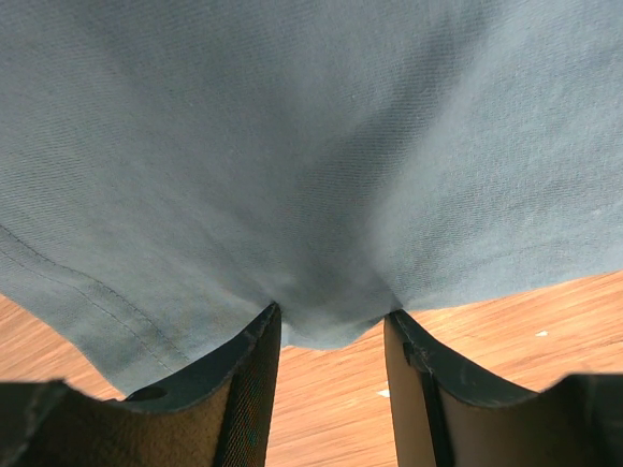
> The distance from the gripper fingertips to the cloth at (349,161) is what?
That's about 63 mm.
